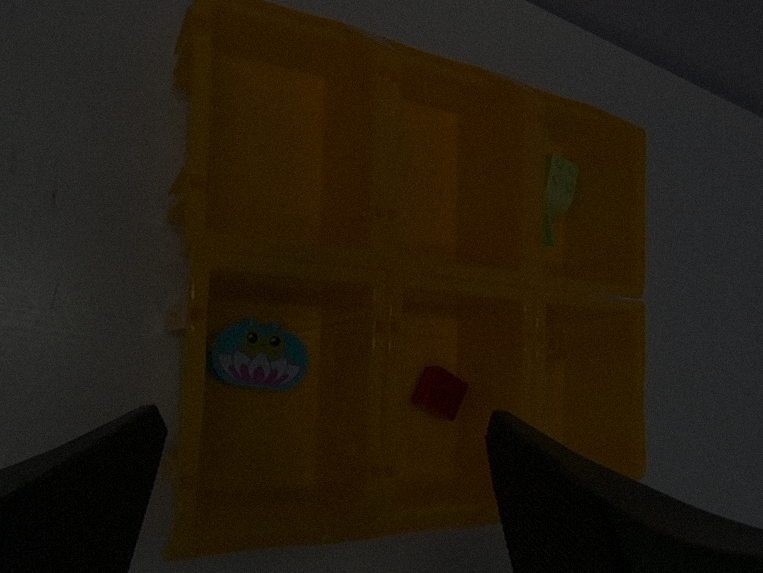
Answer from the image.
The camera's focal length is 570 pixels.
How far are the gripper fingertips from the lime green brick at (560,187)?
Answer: Around 42.2 centimetres to the lime green brick at (560,187).
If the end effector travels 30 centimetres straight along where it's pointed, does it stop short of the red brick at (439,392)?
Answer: No.
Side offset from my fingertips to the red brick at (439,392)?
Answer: Probably 7.4 centimetres to the right.
